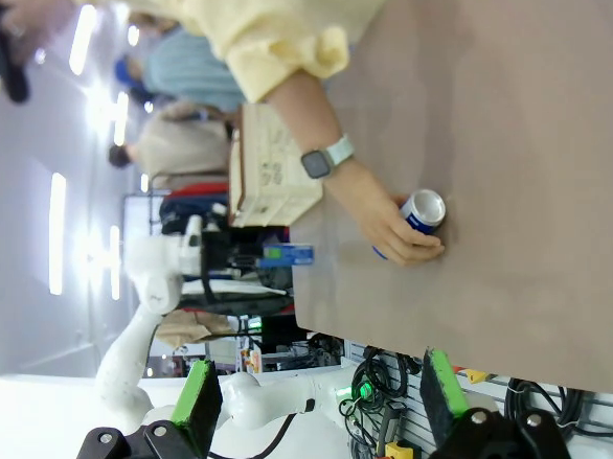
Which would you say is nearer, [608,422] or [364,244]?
[608,422]

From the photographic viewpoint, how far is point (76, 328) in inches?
112.80

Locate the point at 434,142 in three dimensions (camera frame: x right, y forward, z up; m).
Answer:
(0.176, 0.496, 0.120)

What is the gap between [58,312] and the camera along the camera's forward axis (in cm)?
253.1

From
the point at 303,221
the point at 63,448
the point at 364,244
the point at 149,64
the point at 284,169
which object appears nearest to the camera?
the point at 364,244

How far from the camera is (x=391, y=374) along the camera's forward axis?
2.888 feet

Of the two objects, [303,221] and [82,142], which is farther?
[82,142]

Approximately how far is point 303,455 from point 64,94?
11.702 ft

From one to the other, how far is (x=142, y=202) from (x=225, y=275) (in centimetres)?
317.3

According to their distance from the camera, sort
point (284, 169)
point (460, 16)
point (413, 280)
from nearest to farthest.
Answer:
1. point (460, 16)
2. point (413, 280)
3. point (284, 169)

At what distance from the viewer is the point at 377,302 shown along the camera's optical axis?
0.677 metres

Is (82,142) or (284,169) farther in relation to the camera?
(82,142)

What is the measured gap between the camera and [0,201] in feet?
5.929

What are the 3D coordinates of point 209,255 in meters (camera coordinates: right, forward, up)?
(-0.212, 0.814, -0.057)

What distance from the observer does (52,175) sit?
2.730 m

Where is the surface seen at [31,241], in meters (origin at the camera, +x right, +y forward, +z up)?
(-1.973, 2.238, -0.066)

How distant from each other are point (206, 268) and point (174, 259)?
7.3 cm

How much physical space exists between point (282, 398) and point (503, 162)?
2.703 feet

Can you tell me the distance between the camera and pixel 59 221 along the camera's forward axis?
9.221 feet

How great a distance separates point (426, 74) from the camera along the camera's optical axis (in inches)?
19.85

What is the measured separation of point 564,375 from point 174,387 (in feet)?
5.444

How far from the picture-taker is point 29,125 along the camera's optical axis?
225.4 cm

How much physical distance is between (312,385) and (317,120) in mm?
774
